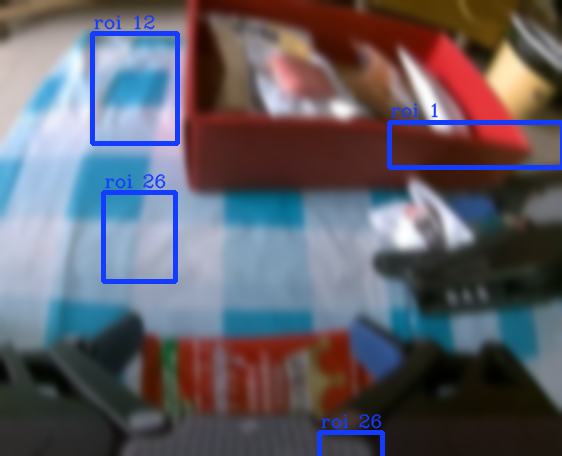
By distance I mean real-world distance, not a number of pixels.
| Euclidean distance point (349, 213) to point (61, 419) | 22.1 cm |
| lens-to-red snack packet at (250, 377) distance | 17.0 cm |
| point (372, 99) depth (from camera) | 24.7 cm |
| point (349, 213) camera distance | 24.4 cm |
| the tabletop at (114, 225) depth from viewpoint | 20.3 cm |
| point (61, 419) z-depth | 4.9 cm |
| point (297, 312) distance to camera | 20.3 cm |
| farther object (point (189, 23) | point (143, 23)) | point (143, 23) |
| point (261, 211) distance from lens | 23.0 cm |
